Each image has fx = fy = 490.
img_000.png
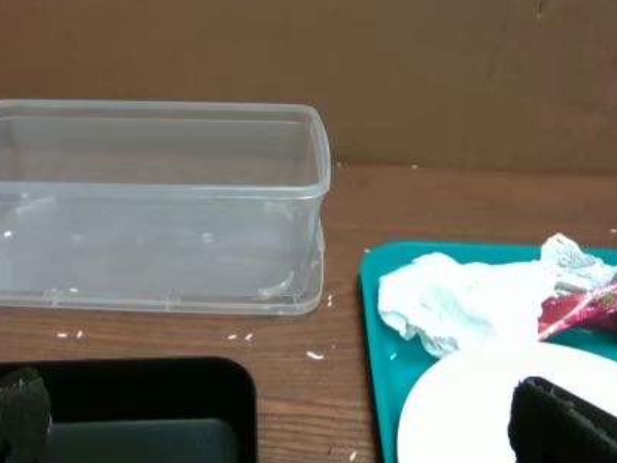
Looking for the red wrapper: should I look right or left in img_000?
right
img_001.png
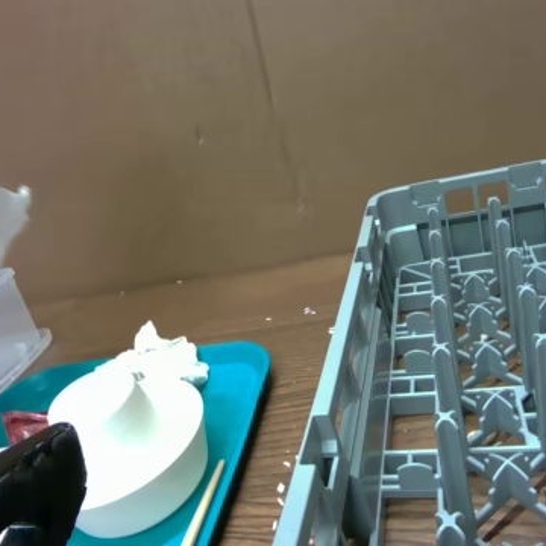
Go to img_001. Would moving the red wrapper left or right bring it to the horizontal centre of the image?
right
